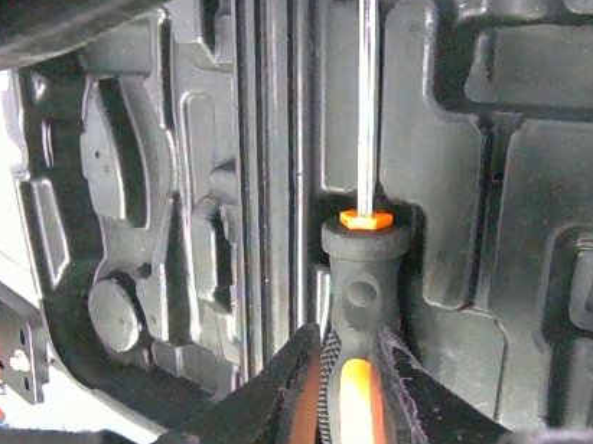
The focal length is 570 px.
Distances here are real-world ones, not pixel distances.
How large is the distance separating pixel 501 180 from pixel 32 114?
193mm

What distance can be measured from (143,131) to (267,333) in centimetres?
9.8

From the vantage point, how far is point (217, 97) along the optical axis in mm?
204

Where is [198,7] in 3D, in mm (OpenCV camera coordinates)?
(-29, -65, 180)

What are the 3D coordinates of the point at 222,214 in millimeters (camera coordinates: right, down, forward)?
(-25, -2, 199)

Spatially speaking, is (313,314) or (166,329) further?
(166,329)

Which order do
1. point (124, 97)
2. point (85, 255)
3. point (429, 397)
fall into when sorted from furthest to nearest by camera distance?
point (85, 255)
point (124, 97)
point (429, 397)

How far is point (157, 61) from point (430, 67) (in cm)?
11.5

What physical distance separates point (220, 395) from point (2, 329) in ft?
0.65

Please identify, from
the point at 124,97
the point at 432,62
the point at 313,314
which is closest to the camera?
the point at 432,62

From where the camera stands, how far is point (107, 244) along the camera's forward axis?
0.26 m

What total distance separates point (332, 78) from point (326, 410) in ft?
0.32

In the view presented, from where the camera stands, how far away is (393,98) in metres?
0.15

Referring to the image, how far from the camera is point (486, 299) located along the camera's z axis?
142mm

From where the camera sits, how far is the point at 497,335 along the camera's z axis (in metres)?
0.14

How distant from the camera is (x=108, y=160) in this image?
0.764 ft

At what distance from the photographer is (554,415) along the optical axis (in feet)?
0.44

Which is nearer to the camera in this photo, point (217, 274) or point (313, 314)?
point (313, 314)

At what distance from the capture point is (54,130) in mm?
247

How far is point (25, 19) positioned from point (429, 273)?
10.7 centimetres

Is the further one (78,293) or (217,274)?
(78,293)

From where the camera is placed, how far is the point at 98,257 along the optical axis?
26.5 cm

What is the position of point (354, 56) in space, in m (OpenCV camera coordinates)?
(0.015, -0.043, 0.150)
